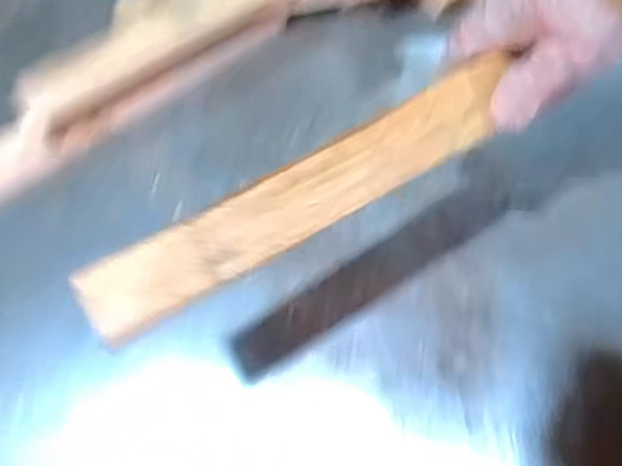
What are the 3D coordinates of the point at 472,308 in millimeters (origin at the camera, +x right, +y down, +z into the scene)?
(122, 57, 511)

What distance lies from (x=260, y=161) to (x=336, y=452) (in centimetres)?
30.0

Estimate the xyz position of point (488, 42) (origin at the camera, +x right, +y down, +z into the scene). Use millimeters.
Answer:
(99, -106, 374)

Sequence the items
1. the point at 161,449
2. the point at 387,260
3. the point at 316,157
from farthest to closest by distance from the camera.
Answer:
the point at 161,449
the point at 387,260
the point at 316,157

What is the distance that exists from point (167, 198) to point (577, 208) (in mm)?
340

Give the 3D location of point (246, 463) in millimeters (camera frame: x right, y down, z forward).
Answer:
(-62, 223, 664)

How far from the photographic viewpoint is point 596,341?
0.513 m

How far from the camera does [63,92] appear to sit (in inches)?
22.83

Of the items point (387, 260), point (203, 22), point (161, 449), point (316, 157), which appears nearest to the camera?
point (316, 157)

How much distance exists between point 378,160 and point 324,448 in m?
0.404

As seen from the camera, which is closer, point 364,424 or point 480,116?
point 480,116

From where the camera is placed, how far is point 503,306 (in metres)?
0.512

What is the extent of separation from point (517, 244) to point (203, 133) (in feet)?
0.914

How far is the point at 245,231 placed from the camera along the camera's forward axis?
35.0 centimetres

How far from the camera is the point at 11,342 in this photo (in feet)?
2.059

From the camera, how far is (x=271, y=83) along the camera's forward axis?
1.961ft

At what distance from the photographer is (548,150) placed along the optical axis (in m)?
0.545

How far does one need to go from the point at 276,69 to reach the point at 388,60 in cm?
9.8

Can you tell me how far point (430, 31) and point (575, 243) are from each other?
22.1cm

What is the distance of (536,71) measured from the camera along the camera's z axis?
357 millimetres

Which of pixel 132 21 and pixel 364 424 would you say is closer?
pixel 132 21

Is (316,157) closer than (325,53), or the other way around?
(316,157)

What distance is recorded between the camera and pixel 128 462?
0.634 m
